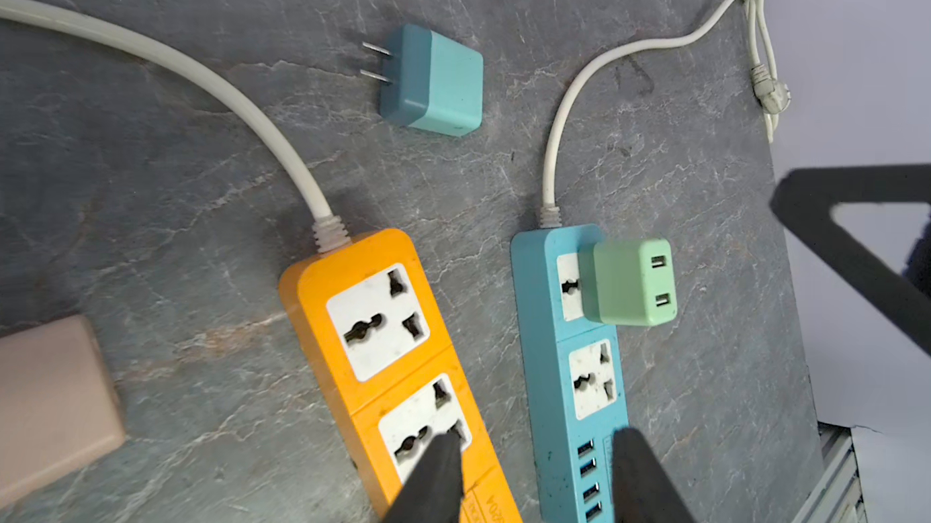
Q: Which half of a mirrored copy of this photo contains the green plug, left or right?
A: left
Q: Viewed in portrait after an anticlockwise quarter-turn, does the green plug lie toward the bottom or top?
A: top
